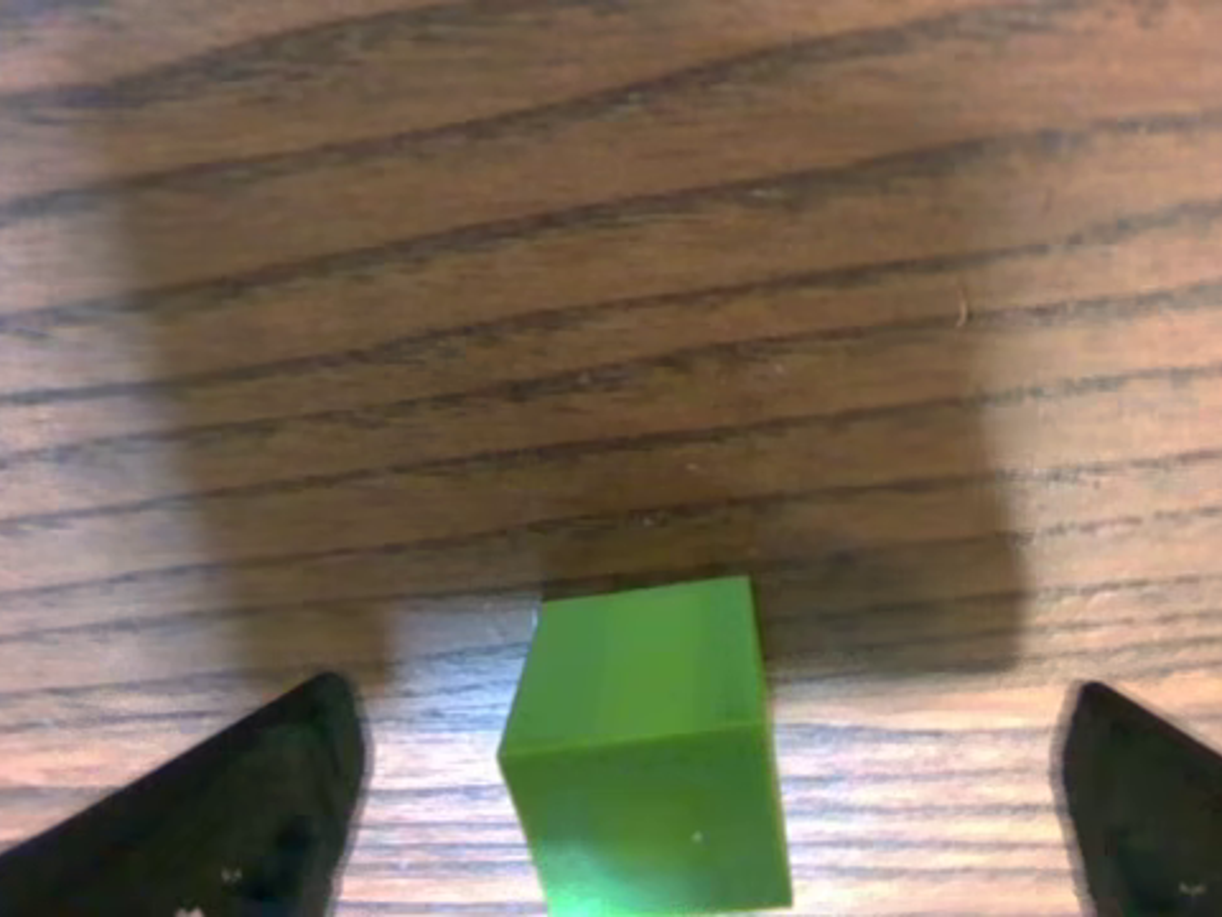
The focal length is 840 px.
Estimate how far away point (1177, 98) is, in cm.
8.5
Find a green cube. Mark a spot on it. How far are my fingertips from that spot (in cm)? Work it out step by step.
Where the fingertips would meet: pixel (709, 723), depth ≈ 9.9 cm
Green cube: pixel (640, 773), depth ≈ 8.2 cm
Forward = object depth − fingertip depth = 8.2 − 9.9 = -1.7 cm
Right of the fingertips ≈ -0.7 cm
Down from the fingertips ≈ 0.0 cm
Straight-line distance = √(forward² + right² + down²) = √((-1.7)² + (-0.7)² + 0.0²) = 1.8 cm
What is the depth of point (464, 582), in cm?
10.6
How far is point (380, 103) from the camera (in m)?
0.085
